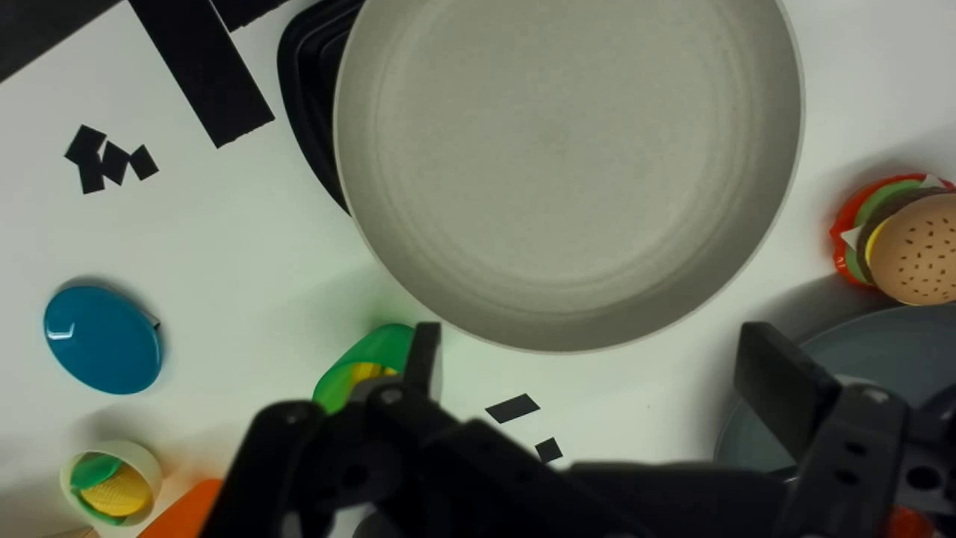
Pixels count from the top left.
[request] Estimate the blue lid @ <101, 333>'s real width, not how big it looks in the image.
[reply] Roughly 98 mm
